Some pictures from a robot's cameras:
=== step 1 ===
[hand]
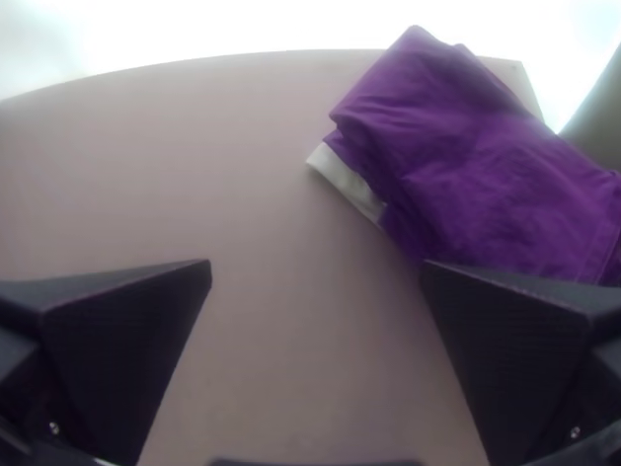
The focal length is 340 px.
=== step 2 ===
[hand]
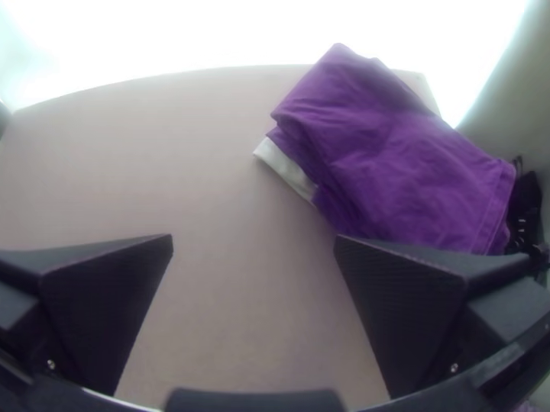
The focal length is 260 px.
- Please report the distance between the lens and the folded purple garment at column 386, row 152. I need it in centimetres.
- Roughly 25.3 cm.
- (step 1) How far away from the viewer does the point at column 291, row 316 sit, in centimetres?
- Estimated at 34.3 cm.
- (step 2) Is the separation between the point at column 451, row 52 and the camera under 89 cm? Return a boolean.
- True
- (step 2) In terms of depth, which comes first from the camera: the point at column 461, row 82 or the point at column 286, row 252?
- Closer: the point at column 286, row 252
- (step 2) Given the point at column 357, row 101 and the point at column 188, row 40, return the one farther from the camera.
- I'd go with the point at column 188, row 40.
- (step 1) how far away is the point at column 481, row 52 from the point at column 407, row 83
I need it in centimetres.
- Close to 43.0 cm.
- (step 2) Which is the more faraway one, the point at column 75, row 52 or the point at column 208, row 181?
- The farther one is the point at column 75, row 52.
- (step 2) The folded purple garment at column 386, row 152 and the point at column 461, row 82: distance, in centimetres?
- 59.7 cm
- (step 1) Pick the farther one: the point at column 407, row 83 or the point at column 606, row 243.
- The farther one is the point at column 407, row 83.
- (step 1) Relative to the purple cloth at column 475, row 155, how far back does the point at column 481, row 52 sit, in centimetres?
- The point at column 481, row 52 sits 28.2 cm further back.
